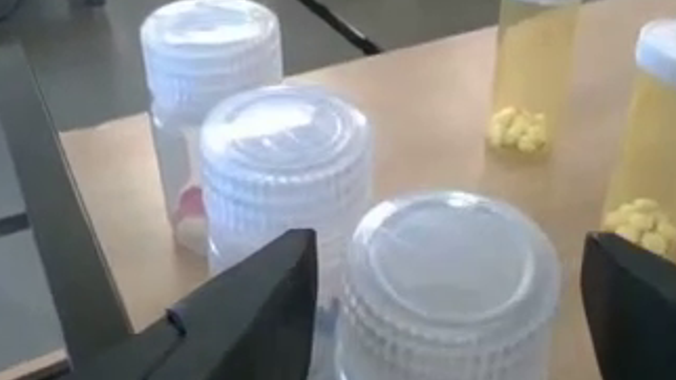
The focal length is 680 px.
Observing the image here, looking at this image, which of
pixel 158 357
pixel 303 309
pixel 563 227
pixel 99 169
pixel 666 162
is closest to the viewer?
pixel 158 357

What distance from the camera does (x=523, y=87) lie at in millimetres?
207

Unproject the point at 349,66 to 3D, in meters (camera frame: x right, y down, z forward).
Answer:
(0.005, -0.050, 0.271)

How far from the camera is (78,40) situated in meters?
2.386

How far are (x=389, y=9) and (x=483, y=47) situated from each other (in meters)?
2.431

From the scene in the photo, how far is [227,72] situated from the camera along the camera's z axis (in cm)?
16.0

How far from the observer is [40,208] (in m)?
0.151

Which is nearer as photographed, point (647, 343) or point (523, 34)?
point (647, 343)

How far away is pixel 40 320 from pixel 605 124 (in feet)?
4.661

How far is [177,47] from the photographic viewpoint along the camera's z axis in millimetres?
155

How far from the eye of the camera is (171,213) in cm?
19.3

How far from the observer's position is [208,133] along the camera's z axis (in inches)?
4.76

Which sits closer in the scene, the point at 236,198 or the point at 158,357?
the point at 158,357

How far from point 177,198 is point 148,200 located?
24mm

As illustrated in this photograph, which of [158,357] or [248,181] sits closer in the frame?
[158,357]

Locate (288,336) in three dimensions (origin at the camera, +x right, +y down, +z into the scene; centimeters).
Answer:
(-0.6, 1.8, 8.8)

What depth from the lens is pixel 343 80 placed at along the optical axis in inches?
10.28

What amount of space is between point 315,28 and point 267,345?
248.1 cm

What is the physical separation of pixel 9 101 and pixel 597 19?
0.245 metres

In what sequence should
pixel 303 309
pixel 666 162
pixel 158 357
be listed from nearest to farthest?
pixel 158 357
pixel 303 309
pixel 666 162

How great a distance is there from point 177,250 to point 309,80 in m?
0.094

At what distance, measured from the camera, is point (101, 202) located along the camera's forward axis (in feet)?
0.682

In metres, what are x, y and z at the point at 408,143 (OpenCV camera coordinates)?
(0.024, -0.015, 0.224)
